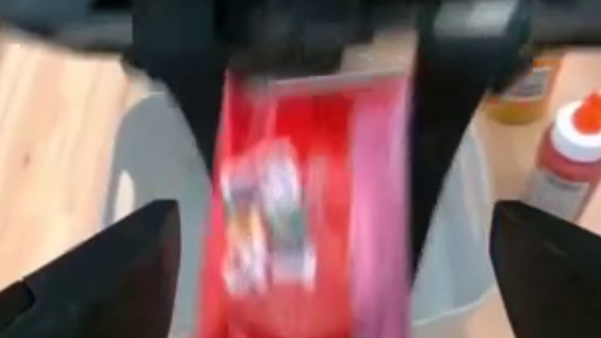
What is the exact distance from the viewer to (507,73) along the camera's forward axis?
15.7cm

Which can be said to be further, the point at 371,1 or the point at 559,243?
the point at 371,1

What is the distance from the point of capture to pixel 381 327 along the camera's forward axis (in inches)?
4.54

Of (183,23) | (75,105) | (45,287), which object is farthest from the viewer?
(75,105)

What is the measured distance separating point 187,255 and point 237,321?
0.29 m

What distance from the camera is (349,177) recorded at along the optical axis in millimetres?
127

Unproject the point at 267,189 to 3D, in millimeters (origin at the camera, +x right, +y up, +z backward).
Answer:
(-7, -4, -129)

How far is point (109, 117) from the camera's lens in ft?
1.55

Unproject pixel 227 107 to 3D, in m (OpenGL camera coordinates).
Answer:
(-0.016, 0.014, -0.140)

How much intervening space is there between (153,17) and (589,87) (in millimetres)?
356

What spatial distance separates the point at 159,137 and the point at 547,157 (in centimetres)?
22.0

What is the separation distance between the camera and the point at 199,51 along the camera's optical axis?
16.3 centimetres

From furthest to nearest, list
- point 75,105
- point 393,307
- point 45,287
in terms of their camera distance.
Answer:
point 75,105 → point 393,307 → point 45,287

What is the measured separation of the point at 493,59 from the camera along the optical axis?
15.4 centimetres

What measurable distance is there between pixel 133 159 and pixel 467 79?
0.849ft

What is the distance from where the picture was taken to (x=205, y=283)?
124mm

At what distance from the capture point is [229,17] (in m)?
0.17

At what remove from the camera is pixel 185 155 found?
41.7 centimetres

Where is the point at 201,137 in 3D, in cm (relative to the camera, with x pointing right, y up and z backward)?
(-2.8, 0.9, -17.9)

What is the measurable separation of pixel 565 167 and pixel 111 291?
295mm

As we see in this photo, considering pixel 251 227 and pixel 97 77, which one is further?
pixel 97 77

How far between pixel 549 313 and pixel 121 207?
0.996 ft
